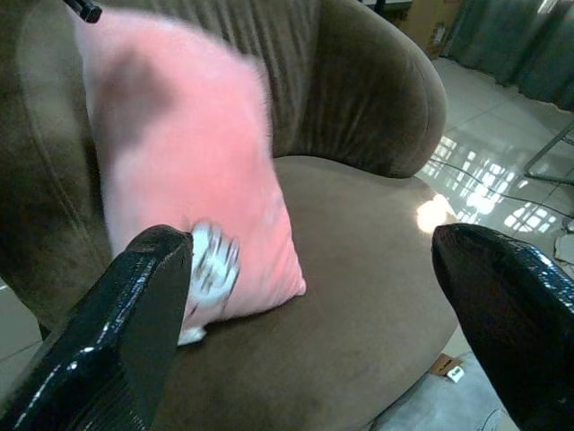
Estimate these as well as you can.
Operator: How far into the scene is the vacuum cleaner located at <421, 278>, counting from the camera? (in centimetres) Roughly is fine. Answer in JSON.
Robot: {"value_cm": null}
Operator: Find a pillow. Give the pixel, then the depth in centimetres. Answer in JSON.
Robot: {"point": [178, 135], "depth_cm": 38}
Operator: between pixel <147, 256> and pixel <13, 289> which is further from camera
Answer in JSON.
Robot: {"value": "pixel <13, 289>"}
